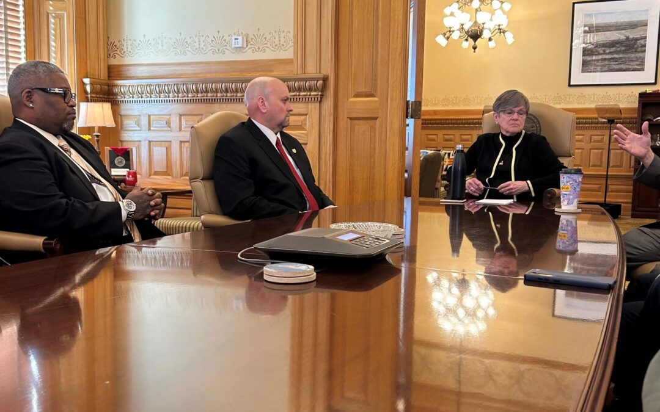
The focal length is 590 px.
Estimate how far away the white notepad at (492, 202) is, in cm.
243.2
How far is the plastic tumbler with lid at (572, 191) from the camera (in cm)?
213.5
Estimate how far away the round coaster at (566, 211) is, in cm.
212.7
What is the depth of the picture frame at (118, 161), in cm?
414.5
